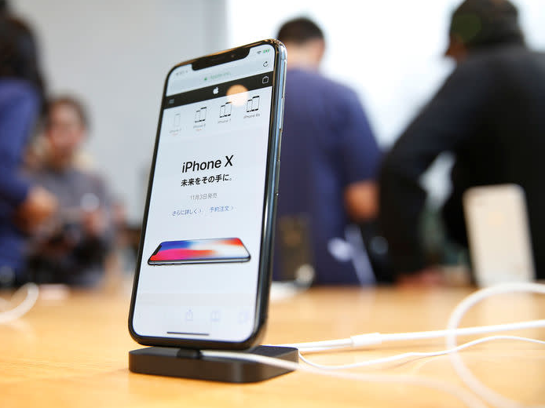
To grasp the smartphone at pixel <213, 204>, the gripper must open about 61 mm.
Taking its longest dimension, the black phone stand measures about 77 mm.
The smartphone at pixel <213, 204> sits 378 mm from the camera.
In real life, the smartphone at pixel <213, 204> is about 145 mm long.
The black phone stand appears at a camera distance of 348 mm.
